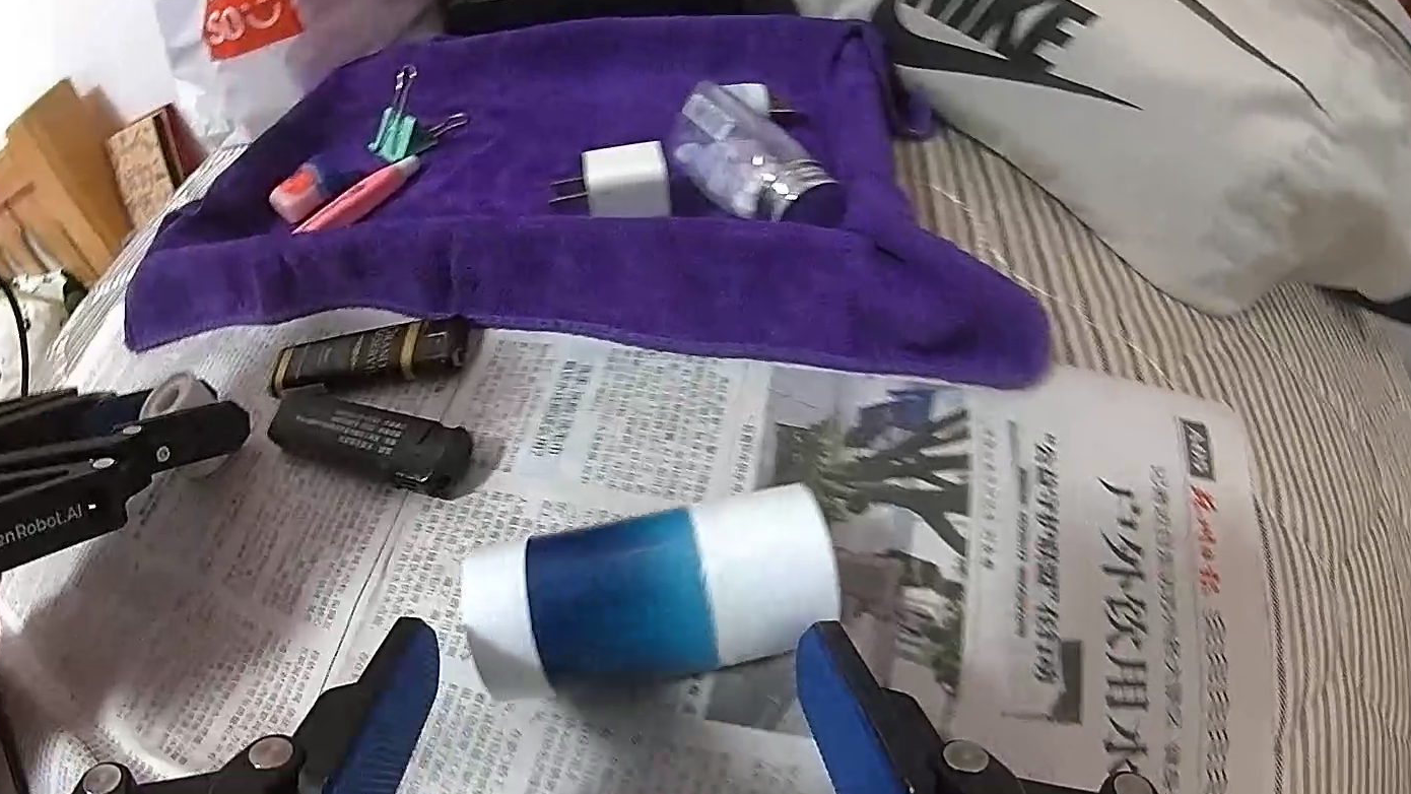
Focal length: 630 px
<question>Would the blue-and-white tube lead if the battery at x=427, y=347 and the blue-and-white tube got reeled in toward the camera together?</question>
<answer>Yes.</answer>
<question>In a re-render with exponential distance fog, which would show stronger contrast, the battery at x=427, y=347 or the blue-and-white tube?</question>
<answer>The blue-and-white tube.</answer>
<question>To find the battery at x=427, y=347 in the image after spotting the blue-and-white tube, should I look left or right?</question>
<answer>Left.</answer>
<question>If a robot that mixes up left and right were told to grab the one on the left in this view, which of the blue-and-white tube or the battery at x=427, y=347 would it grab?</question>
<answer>The blue-and-white tube.</answer>
